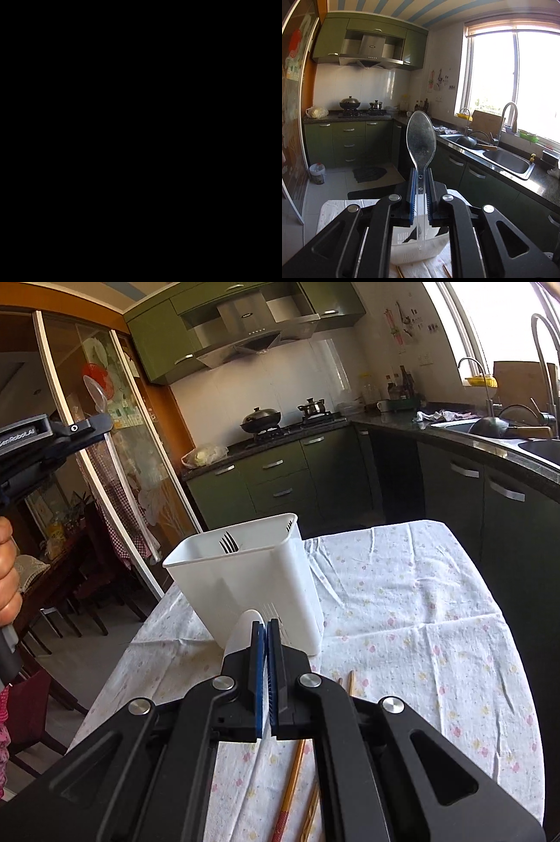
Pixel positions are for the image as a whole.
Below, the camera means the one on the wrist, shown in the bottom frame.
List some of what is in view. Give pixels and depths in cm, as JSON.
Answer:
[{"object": "utensil basket", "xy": [258, 579], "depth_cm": 24.1}, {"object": "table", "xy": [413, 626], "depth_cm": 28.3}]

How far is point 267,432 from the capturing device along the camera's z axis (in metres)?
1.883

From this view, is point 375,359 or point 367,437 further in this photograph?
point 375,359

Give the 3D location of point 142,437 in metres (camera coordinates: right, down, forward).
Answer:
(-0.859, -0.800, 1.392)

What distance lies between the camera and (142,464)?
135.3cm

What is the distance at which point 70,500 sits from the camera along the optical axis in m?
2.324

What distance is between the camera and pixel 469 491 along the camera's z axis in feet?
2.010

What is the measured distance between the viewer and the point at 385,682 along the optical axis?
24.1 cm

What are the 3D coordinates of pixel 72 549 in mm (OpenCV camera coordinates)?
(-1624, -106, 1624)

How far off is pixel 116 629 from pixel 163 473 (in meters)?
1.306

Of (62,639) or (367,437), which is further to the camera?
(62,639)

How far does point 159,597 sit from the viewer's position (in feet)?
4.031

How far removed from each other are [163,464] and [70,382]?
2.911ft

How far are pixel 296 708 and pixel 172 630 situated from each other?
0.417m

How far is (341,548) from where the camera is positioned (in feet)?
1.563

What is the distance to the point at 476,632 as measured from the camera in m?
0.238

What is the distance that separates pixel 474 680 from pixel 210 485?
189.6 centimetres

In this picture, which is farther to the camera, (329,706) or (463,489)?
(463,489)
